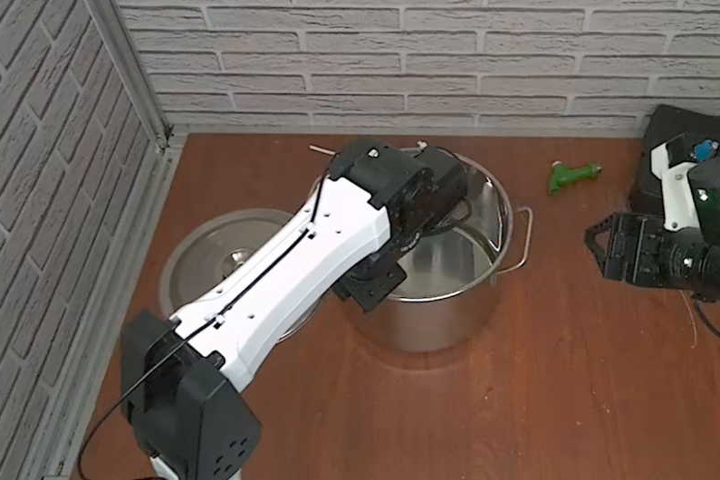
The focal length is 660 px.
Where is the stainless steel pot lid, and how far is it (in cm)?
(209, 254), 103.4 cm
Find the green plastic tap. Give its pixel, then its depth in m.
(561, 175), 1.155 m
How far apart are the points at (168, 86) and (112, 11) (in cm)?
17.3
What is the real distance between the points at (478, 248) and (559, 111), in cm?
33.7
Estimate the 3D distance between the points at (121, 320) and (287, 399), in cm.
30.2
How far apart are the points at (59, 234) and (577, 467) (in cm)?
79.5
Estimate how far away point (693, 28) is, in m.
1.10
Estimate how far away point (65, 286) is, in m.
0.97
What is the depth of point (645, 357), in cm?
95.7
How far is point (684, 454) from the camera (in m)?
0.87
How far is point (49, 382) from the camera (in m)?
0.94
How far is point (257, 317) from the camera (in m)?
0.48
